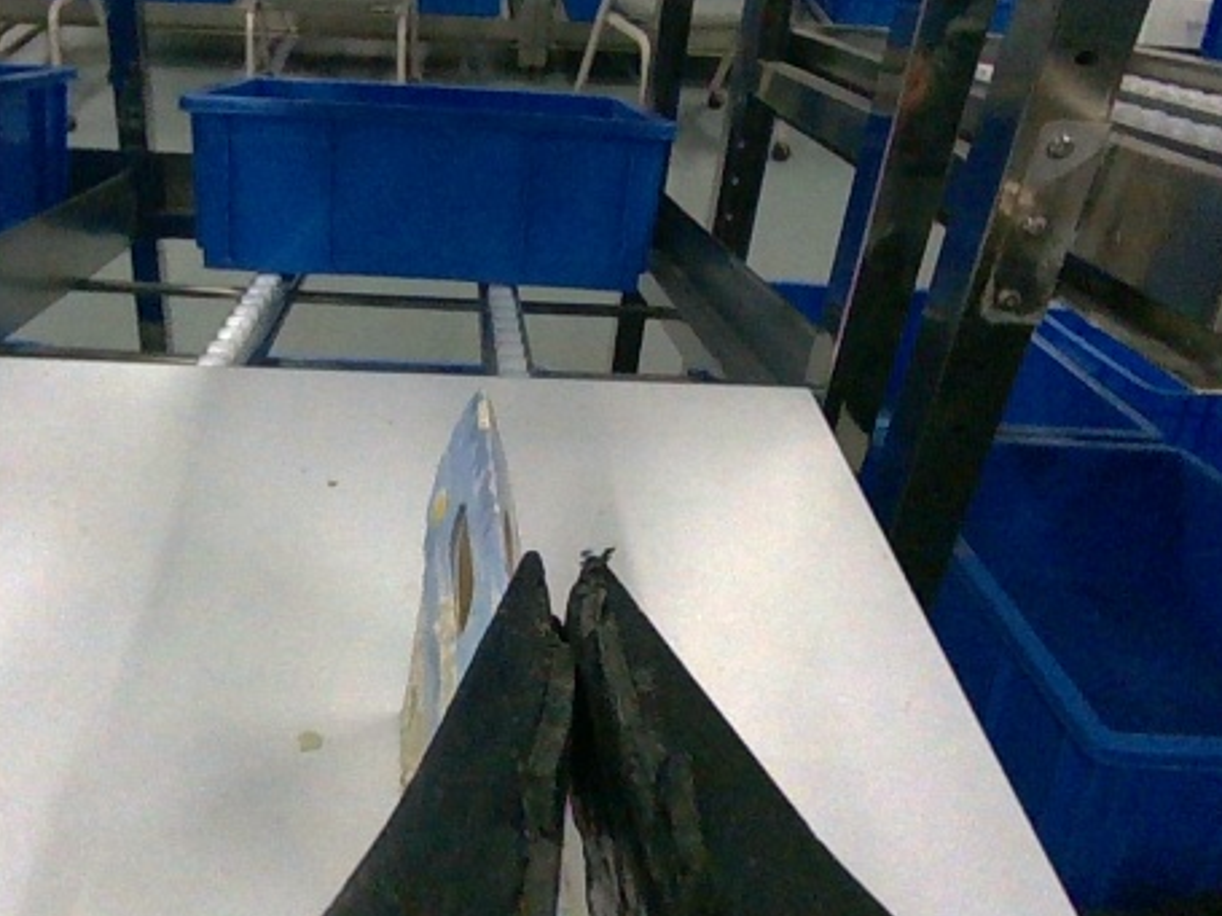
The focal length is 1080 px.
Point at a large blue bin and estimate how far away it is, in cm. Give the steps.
Position in the image: (326, 178)
Endpoints: (193, 170), (660, 194)
Span in the image = √((660 - 193)² + (194 - 170)²) = 468 px
Actual span ≈ 45.6 cm
Distance from the camera = focal length · actual span / span in the image = 1080 · 45.6 / 468 = 105.2 cm
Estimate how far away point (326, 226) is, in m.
1.066
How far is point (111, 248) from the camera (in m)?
1.283
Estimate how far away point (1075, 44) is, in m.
0.582
